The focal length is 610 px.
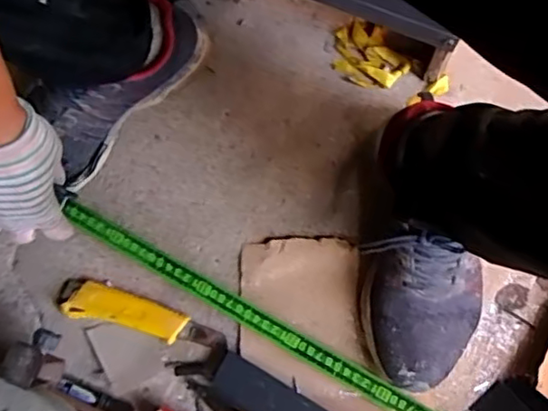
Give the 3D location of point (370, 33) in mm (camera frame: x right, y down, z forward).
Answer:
(110, -198, 703)

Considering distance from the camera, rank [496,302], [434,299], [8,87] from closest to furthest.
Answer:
[8,87], [434,299], [496,302]

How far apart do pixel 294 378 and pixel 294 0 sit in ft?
1.420

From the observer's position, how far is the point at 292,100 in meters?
0.692

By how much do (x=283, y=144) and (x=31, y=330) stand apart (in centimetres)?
33.4

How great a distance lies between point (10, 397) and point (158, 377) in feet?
0.463

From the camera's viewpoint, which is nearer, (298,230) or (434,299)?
(434,299)

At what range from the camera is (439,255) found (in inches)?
21.82

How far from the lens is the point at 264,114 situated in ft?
2.257

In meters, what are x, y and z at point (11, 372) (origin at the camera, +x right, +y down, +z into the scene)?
(-0.221, 0.141, 0.510)

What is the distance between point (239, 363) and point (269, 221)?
0.501 feet

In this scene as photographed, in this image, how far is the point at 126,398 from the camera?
60.0 centimetres

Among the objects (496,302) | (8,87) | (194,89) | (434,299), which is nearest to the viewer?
(8,87)

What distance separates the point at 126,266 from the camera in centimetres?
64.4

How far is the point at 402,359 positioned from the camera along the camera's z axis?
569 mm

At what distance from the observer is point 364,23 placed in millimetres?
705

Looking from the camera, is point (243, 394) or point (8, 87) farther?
point (243, 394)

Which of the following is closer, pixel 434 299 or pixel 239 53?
pixel 434 299

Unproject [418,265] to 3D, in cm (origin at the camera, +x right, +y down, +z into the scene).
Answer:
(13.1, 5.5, 55.7)

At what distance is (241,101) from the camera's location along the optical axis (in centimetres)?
69.3

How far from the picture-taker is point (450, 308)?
57.4 centimetres

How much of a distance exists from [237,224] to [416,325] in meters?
0.210

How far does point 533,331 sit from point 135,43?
485 mm
